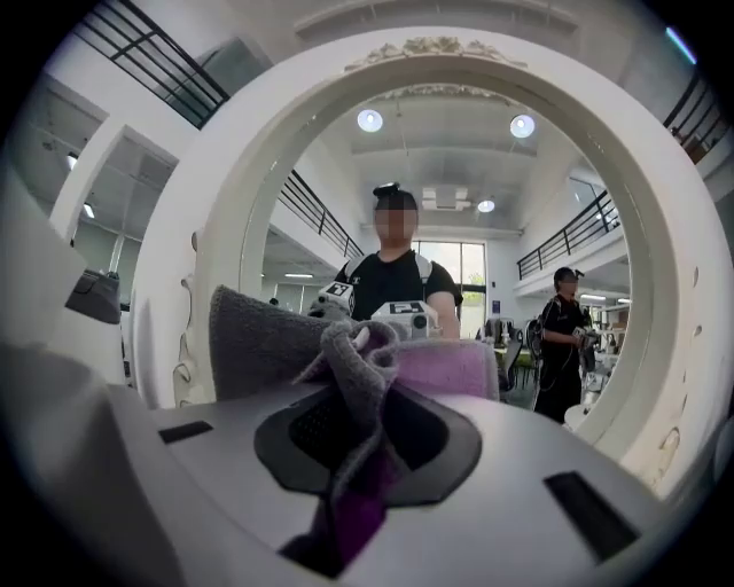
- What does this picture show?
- It shows a grey and purple cloth held up in front of a large round mirror that reflects two people in a bright indoor workspace.
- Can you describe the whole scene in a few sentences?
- A gripper holds a bunched grey and purple cloth in front of a round mirror with an ornate cream-white frame. The mirror reflects a bright, high-ceilinged room with black-railed balconies, where a person in a black top faces the mirror. Another person in dark clothing stands further back on the right.
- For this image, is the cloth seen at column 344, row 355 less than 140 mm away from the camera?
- Yep
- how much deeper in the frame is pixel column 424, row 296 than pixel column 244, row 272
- Approximately 402 mm
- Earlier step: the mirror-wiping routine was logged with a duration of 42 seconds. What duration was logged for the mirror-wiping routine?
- The logged duration was 42 seconds.
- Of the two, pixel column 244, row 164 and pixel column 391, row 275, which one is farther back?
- Pixel column 391, row 275
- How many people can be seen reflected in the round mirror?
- Two people can be seen in the mirror.
